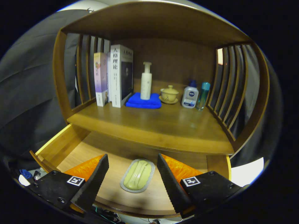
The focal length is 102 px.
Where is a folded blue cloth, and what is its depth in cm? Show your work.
Location: (143, 101)
Opposite edges: (127, 100), (160, 101)
Size in pixels = √((160 − 127)² + (101 − 100)²) = 33 px
Actual size ≈ 12.4 cm
Depth = focal length × actual size ÷ size in pixels = 102 × 12.4 ÷ 33 = 38.3 cm
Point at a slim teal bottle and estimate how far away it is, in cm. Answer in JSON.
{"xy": [202, 95], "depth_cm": 35.2}
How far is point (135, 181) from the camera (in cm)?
19.5
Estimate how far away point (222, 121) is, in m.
0.265
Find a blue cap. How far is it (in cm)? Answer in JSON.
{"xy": [193, 83], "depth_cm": 34.0}
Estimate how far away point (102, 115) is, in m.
0.317
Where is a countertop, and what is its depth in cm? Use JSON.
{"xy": [151, 124], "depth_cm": 28.5}
